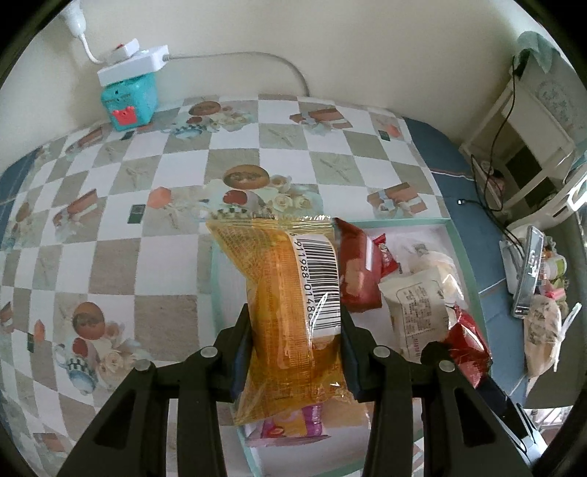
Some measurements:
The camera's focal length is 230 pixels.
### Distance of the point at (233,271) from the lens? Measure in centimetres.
I'd estimate 19.6 cm.

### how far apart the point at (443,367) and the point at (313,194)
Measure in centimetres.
I get 21.8 cm.

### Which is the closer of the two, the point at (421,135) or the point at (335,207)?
That's the point at (335,207).

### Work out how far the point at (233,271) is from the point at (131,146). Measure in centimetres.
I'd say 25.2 cm.

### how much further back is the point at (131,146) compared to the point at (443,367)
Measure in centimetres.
Approximately 17.6 cm.

